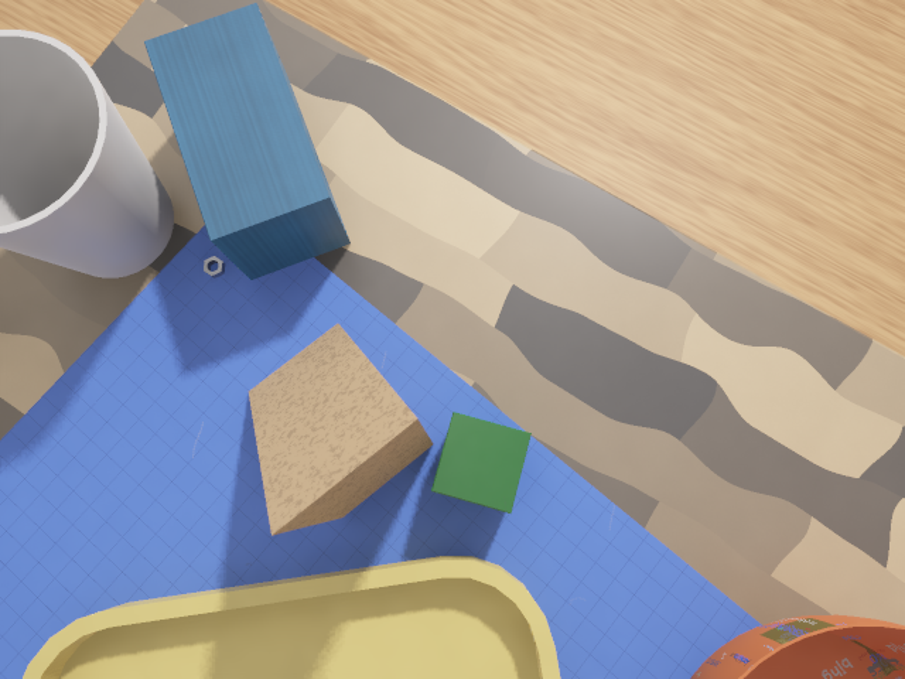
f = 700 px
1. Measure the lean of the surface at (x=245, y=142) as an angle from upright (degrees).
90
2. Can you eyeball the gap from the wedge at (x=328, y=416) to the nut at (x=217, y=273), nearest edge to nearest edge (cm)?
6.0
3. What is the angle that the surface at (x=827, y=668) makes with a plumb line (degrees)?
90
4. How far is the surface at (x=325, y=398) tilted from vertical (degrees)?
31
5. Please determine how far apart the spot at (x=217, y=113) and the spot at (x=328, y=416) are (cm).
15.9
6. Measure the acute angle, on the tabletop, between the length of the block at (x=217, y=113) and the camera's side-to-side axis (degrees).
69
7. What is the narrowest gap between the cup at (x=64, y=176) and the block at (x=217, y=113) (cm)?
1.8
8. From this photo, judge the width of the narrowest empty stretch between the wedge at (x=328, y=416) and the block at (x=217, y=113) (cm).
3.9
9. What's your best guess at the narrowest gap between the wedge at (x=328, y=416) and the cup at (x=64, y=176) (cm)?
8.9
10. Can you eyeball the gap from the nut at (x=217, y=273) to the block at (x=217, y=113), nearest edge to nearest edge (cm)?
1.0
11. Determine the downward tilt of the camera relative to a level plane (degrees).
78
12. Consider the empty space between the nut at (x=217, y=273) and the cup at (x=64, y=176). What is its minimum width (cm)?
2.5
